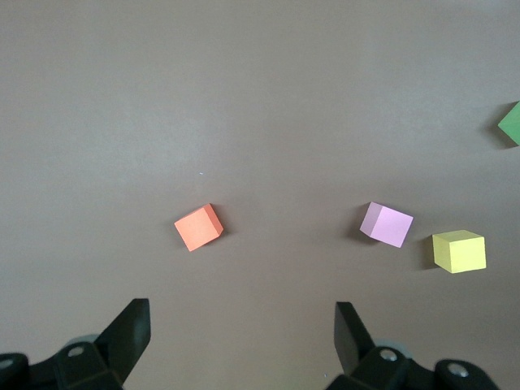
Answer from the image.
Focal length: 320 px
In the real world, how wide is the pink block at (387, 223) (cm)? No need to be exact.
Roughly 8 centimetres
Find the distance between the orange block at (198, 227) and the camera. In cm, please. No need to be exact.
Roughly 57 centimetres
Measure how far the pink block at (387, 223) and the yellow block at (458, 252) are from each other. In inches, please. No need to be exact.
Roughly 6 inches
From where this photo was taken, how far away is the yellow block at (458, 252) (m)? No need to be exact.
Roughly 0.57 metres
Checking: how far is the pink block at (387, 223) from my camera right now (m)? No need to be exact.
Roughly 0.56 metres
